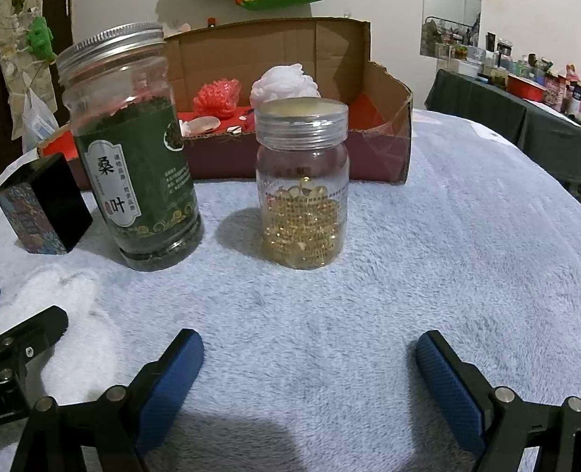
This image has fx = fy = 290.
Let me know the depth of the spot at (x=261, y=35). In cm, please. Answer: 34.8 cm from the camera.
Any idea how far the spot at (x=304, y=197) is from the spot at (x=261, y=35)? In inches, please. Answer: About 14.2 in, straight-line.
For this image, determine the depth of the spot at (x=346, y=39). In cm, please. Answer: Estimated at 33.8 cm.
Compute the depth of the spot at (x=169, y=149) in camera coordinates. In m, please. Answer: That's 0.126 m.
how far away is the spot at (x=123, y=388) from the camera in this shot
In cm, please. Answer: Estimated at 6.7 cm.
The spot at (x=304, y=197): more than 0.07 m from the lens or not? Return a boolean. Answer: True
